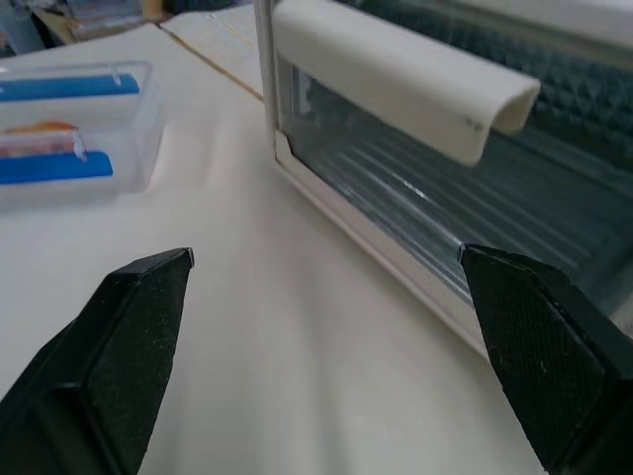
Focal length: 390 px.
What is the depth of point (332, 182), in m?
0.298
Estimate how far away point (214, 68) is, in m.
0.515
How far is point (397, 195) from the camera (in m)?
0.294
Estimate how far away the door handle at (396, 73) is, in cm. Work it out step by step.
Real span ≈ 3.7 cm
Edge pixels: (379, 118), (412, 32)
Span in the image = √((412 - 379)² + (118 - 32)²) = 92 px
Depth = focal length · real span / span in the image = 390 · 3.7 / 92 = 15.7 cm
